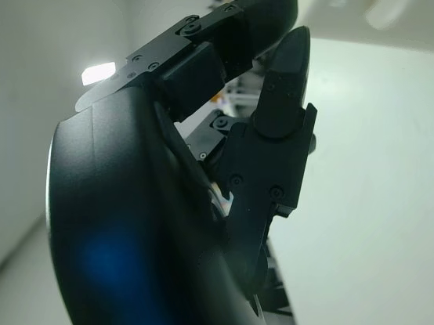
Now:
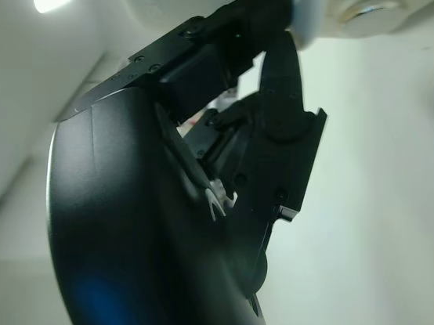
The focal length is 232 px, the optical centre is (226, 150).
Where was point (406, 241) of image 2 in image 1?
out of view
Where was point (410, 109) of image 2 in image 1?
out of view
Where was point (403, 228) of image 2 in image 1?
out of view
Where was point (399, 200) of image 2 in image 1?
out of view
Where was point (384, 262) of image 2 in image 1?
out of view
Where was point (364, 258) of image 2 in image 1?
out of view
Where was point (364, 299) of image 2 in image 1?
out of view
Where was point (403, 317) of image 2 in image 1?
out of view
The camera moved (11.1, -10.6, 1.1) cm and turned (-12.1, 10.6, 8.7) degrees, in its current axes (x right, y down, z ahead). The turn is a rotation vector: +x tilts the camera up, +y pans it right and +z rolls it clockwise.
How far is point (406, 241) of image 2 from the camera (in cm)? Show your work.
In image 1: out of view, so can't triangulate
Depth ≈ 10.5 cm
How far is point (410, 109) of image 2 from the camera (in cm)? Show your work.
In image 1: out of view, so can't triangulate
Depth ≈ 9.4 cm
